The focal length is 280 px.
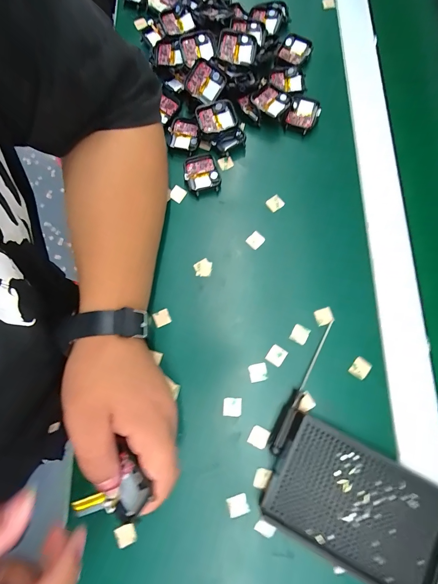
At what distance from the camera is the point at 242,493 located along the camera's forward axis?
249 millimetres

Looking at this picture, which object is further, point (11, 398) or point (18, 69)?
point (11, 398)

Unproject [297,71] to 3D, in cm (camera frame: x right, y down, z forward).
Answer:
(9.3, -26.3, 33.4)

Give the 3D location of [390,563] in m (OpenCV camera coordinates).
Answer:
(0.136, 0.215, 0.222)

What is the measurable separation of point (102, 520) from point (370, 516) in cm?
23.0

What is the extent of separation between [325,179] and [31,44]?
0.300 meters

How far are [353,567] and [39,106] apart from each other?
0.417 meters

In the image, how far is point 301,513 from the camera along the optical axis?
0.764ft

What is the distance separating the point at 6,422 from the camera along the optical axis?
310mm

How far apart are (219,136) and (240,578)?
41.8 cm

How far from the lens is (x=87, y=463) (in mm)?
187

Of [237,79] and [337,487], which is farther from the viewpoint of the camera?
[237,79]

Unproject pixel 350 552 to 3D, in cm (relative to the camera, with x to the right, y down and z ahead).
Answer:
(10.5, 20.9, 22.4)

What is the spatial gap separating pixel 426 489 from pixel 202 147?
0.396 m

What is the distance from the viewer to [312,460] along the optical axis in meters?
0.242

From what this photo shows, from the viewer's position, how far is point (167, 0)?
0.376m

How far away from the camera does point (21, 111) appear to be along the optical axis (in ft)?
0.630

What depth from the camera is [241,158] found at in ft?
1.111

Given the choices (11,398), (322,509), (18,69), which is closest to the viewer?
(18,69)

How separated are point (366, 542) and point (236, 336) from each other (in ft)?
0.858

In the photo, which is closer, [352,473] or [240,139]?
[352,473]

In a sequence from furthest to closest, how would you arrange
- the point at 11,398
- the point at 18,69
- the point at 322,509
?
the point at 11,398 → the point at 322,509 → the point at 18,69

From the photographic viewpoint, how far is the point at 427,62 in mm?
770
